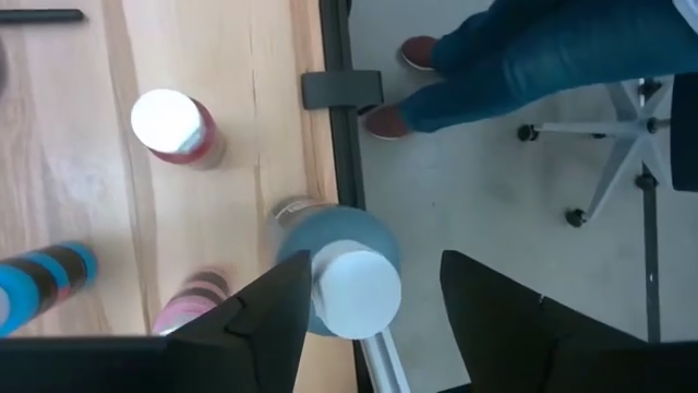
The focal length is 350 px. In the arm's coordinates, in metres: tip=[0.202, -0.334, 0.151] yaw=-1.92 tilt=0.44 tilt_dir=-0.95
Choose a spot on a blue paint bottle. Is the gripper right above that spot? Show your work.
Blue paint bottle: at (350, 241)
Spot straight below the gripper: (383, 261)
Offset right in the image ≈ -0.007 m
Offset up in the image ≈ 0.006 m
Image right, in the arm's axes = (cos(yaw), sin(yaw)) = (cos(-1.92), sin(-1.92)) = (-0.342, -0.940)
Image up, in the arm's axes = (-sin(yaw), cos(yaw)) = (0.940, -0.342)
Move = offset right × image right + offset up × image up = -0.007 × (-0.342, -0.940) + 0.006 × (0.940, -0.342) = (0.008, 0.005) m
Goal = tip + move = (0.202, -0.334) + (0.008, 0.005) = (0.210, -0.329) m
Length of the move = √(0.008² + 0.005²) = 0.009 m
Lined up (within 0.02 m)? 0.009 < 0.02, so yes
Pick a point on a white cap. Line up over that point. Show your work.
White cap: at (357, 287)
Spot straight below the gripper: (383, 261)
Offset right in the image ≈ -0.008 m
Offset up in the image ≈ -0.007 m
Image right, in the arm's axes = (cos(yaw), sin(yaw)) = (cos(-1.92), sin(-1.92)) = (-0.342, -0.940)
Image up, in the arm's axes = (-sin(yaw), cos(yaw)) = (0.940, -0.342)
Move = offset right × image right + offset up × image up = -0.008 × (-0.342, -0.940) + (-0.007) × (0.940, -0.342) = (-0.004, 0.010) m
Goal = tip + move = (0.202, -0.334) + (-0.004, 0.010) = (0.198, -0.324) m
Length of the move = √((-0.004)² + 0.010²) = 0.011 m
Lined up before moving (within 0.02 m)? 0.011 < 0.02, so yes
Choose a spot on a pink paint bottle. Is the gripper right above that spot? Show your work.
Pink paint bottle: at (172, 124)
Spot straight below the gripper: (383, 261)
Offset right in the image ≈ -0.072 m
Offset up in the image ≈ 0.051 m
Image right, in the arm's axes = (cos(yaw), sin(yaw)) = (cos(-1.92), sin(-1.92)) = (-0.342, -0.940)
Image up, in the arm's axes = (-sin(yaw), cos(yaw)) = (0.940, -0.342)
Move = offset right × image right + offset up × image up = -0.072 × (-0.342, -0.940) + 0.051 × (0.940, -0.342) = (0.073, 0.050) m
Goal = tip + move = (0.202, -0.334) + (0.073, 0.050) = (0.275, -0.284) m
Length of the move = √(0.073² + 0.050²) = 0.088 m
Lined up (within 0.02 m)? 0.088 ≥ 0.02, so no
